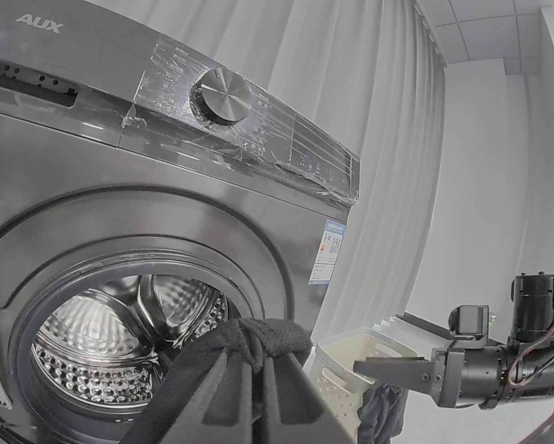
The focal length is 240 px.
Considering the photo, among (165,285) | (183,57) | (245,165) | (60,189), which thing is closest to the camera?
(60,189)

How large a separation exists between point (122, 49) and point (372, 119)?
4.229ft

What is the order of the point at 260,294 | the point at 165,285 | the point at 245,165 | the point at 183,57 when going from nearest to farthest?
the point at 183,57 → the point at 245,165 → the point at 260,294 → the point at 165,285

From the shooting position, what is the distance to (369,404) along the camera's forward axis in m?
0.501

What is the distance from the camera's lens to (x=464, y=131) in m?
2.023

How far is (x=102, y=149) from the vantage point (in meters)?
0.164

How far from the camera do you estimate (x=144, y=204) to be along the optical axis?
0.207 m

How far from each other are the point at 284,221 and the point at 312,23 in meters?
0.989

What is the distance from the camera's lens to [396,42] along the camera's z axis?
130.2cm

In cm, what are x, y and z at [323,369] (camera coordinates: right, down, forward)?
(14.5, 43.7, 64.2)

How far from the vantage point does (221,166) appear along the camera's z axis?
0.242 metres

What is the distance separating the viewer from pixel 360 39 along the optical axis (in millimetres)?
1031

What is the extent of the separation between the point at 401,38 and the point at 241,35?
4.709ft

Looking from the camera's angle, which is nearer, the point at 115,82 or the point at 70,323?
the point at 115,82

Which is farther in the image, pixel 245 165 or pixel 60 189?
pixel 245 165

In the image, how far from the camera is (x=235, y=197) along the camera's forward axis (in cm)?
26.3

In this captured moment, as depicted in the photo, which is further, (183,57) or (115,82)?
(183,57)

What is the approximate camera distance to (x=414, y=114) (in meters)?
1.570

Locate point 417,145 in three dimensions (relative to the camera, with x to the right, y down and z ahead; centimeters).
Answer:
(111.4, -58.3, 167.0)

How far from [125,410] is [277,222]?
408 millimetres

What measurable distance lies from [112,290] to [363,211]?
1.208m

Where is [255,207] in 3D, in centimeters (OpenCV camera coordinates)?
(-2.6, -1.8, 28.5)

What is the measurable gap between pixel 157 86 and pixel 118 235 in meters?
0.146
